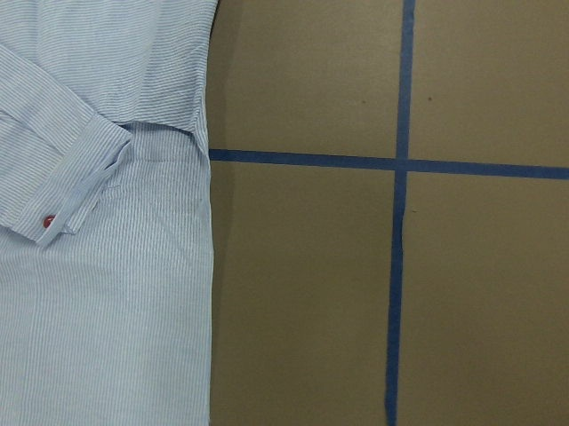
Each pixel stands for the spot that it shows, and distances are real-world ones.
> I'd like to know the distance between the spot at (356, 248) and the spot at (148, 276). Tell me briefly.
Close to 172 millimeters.
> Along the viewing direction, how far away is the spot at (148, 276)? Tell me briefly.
It's about 337 millimeters away.
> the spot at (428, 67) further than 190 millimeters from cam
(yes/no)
Yes
